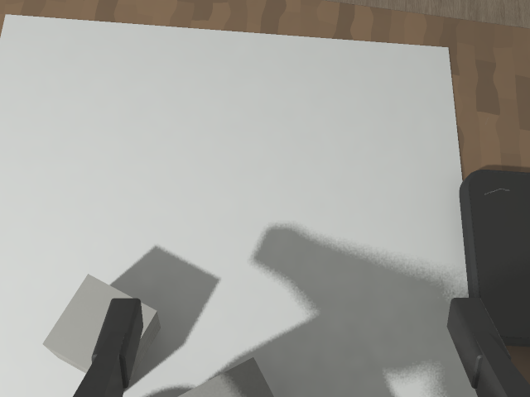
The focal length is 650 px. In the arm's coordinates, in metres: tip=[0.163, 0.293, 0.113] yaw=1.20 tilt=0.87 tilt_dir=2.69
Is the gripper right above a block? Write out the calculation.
Block: at (88, 323)
Going straight down, the gripper lands at: (271, 350)
Gap right in the image ≈ -0.066 m
Gap up in the image ≈ 0.003 m
Image right, in the arm's axes = (cos(yaw), sin(yaw)) = (cos(1.20), sin(1.20)) = (0.362, 0.932)
Image up, in the arm's axes = (-sin(yaw), cos(yaw)) = (-0.932, 0.362)
Move = gap right × image right + gap up × image up = -0.066 × (0.362, 0.932) + 0.003 × (-0.932, 0.362) = (-0.027, -0.060) m
New position = tip + move = (0.163, 0.293) + (-0.027, -0.060) = (0.136, 0.233) m
Length of the move = √((-0.027)² + (-0.060)²) = 0.066 m
Lined up (within 0.02 m)? 0.066 ≥ 0.02, so no
